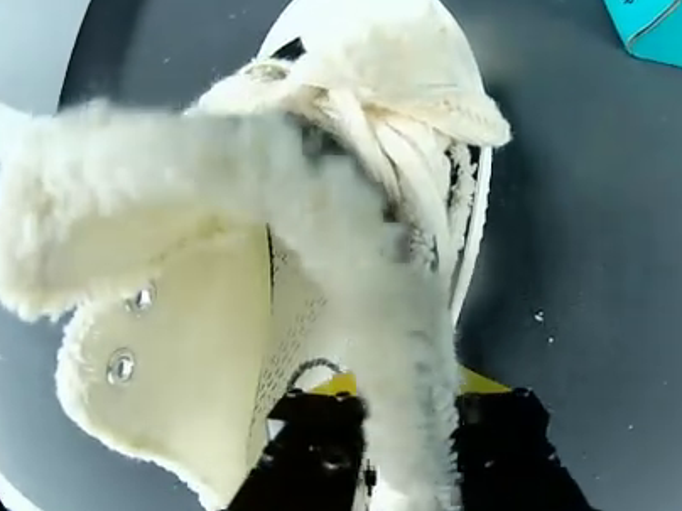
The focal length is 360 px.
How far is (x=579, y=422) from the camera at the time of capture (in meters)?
0.135

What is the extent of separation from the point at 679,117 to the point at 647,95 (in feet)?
0.090

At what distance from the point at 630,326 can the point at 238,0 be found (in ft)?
0.925

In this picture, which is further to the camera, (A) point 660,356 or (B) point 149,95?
(B) point 149,95

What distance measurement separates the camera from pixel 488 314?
143mm

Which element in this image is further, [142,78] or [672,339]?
[142,78]

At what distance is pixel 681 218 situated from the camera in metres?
0.124

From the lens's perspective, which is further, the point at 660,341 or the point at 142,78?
the point at 142,78

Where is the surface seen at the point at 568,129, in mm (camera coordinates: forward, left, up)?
(136, -106, 61)

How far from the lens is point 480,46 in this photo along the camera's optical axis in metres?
0.144

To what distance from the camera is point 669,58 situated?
115mm

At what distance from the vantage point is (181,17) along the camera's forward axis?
0.173 meters

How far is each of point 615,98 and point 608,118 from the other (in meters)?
0.015

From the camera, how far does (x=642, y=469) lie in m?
0.126

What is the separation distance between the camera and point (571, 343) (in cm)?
13.6

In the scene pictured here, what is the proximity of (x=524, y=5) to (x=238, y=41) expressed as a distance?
0.520ft

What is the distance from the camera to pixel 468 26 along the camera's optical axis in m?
0.145

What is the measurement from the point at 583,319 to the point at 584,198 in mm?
58

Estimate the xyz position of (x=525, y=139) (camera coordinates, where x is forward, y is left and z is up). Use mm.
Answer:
(140, -83, 53)

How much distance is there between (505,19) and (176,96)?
18.4 cm

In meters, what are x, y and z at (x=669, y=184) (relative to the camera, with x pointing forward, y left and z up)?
(0.125, -0.171, 0.036)
